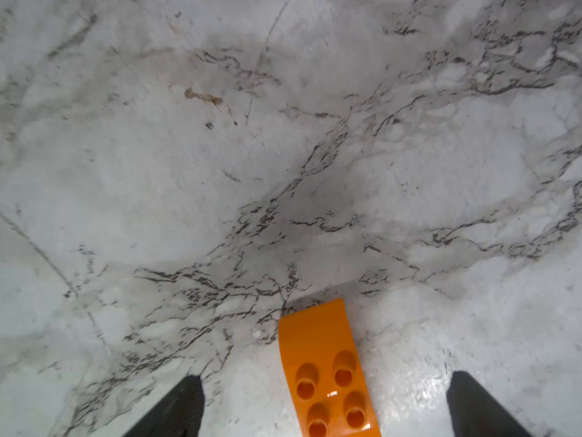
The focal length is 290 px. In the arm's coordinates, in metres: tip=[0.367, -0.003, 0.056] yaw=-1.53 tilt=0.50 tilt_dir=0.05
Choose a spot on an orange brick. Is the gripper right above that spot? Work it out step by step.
Orange brick: at (327, 382)
Where the gripper would land: (326, 361)
Offset right in the image ≈ 0.000 m
Offset up in the image ≈ -0.007 m
Image right, in the arm's axes = (cos(yaw), sin(yaw)) = (cos(-1.53), sin(-1.53)) = (0.041, -0.999)
Image up, in the arm's axes = (-sin(yaw), cos(yaw)) = (0.999, 0.041)
Move = offset right × image right + offset up × image up = 0.000 × (0.041, -0.999) + (-0.007) × (0.999, 0.041) = (-0.007, 0.000) m
New position = tip + move = (0.367, -0.003) + (-0.007, 0.000) = (0.360, -0.003) m
Length of the move = √((-0.007)² + 0.000²) = 0.007 m
Lined up (within 0.02 m)? 0.007 < 0.02, so yes
